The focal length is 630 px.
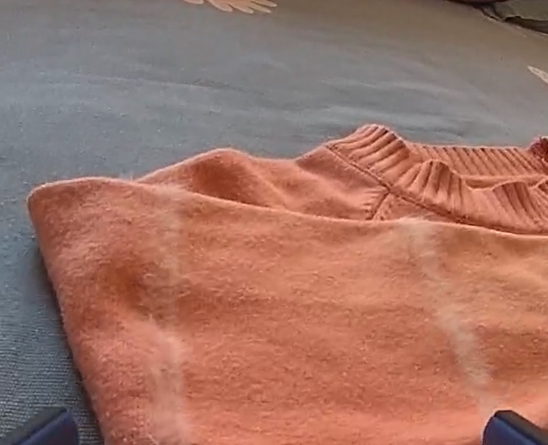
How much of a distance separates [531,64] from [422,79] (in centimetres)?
24.2

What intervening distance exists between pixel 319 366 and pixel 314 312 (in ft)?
0.087

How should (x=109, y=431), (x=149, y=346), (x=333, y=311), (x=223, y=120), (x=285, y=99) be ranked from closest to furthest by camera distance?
(x=109, y=431), (x=149, y=346), (x=333, y=311), (x=223, y=120), (x=285, y=99)

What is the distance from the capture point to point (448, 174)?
35.3 cm

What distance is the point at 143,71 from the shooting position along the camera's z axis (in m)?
0.390

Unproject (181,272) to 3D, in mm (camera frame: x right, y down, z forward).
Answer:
(-33, 18, 223)

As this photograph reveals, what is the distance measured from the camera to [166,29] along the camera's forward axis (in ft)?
1.506

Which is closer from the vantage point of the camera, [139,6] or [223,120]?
[223,120]

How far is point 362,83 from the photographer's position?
467 millimetres

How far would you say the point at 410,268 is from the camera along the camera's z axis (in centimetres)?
27.0

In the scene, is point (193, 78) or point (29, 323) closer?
point (29, 323)

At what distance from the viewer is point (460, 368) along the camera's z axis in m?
0.229

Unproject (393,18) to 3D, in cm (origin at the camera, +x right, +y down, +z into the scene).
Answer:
(13.2, -22.9, 66.8)

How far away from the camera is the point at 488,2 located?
0.901 m

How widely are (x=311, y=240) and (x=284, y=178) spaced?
0.060 metres

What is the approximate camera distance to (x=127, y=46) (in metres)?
0.414

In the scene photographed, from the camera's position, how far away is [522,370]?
0.775 ft

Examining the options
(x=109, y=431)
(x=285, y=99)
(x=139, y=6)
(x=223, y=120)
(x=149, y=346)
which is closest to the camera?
(x=109, y=431)

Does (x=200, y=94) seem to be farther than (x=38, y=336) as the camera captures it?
Yes

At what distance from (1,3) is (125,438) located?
1.324 feet

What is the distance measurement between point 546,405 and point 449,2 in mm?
769

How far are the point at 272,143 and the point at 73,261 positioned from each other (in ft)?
0.555

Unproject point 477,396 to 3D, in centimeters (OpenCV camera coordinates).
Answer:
(7.6, 6.4, 21.8)
